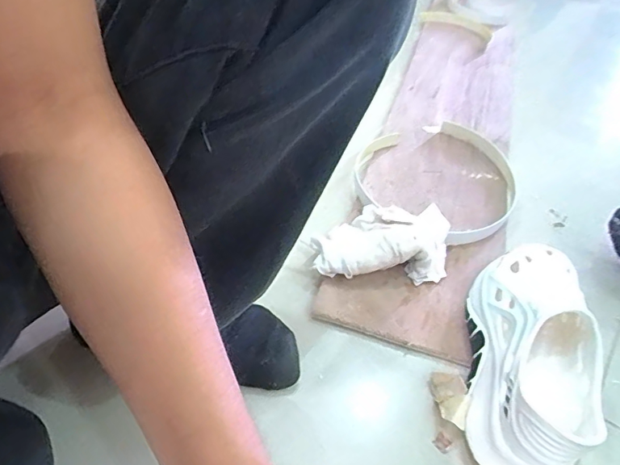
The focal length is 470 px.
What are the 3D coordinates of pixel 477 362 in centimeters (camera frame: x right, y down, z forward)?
(16.8, 13.0, 47.0)

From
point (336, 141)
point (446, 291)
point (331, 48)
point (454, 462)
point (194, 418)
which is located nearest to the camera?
point (194, 418)

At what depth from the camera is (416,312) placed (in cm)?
52.9

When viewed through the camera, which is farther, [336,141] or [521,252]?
[521,252]

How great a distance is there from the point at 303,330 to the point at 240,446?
0.321 m

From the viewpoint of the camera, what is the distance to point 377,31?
23.3cm

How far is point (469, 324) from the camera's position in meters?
0.504

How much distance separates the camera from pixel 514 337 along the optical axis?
0.446 meters

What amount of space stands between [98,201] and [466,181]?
2.007 feet

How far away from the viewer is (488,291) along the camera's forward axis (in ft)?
1.654

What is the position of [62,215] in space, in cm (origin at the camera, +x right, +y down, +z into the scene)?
(-10.7, -0.8, 20.3)

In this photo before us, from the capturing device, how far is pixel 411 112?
0.848 meters

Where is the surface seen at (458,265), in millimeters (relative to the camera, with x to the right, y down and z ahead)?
(181, 40, 575)

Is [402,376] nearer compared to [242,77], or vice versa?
[242,77]

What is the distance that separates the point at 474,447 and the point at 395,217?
0.881 feet

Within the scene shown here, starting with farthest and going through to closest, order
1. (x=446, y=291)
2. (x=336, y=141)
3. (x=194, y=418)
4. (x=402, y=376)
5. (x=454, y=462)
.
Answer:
(x=446, y=291), (x=402, y=376), (x=454, y=462), (x=336, y=141), (x=194, y=418)

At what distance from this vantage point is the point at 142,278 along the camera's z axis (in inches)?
7.88

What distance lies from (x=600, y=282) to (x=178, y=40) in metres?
0.567

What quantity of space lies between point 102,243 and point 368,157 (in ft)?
1.896

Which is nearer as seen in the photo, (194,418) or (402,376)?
(194,418)

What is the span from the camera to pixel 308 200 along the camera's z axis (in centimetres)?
31.1

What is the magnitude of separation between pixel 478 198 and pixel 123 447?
552 mm

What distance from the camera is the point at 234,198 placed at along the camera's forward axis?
0.299m
